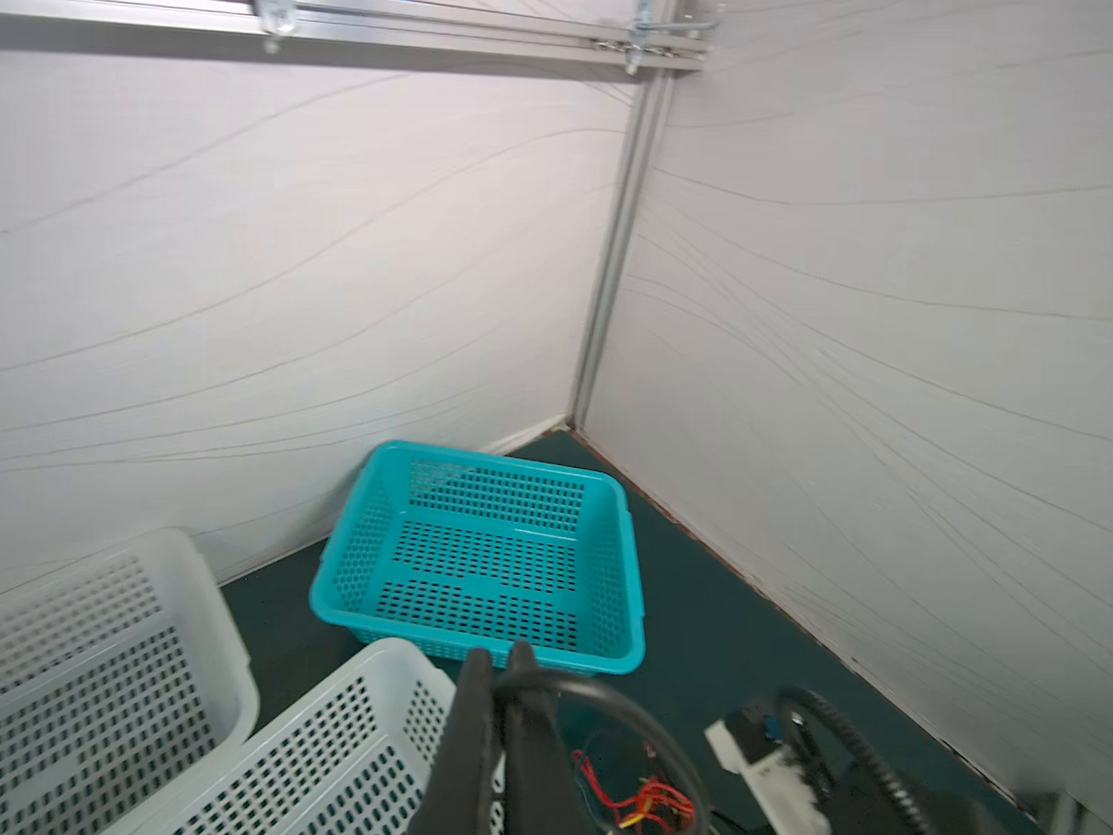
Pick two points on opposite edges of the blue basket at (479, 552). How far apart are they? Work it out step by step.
Actual size: about 35.7 cm
Edge pixels: (333, 533), (639, 585)
Size in the image = sqrt((639 - 333)^2 + (585 - 533)^2) = 310 px
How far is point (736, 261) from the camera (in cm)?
63.0
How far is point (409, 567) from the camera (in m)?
0.648
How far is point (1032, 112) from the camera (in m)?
0.396
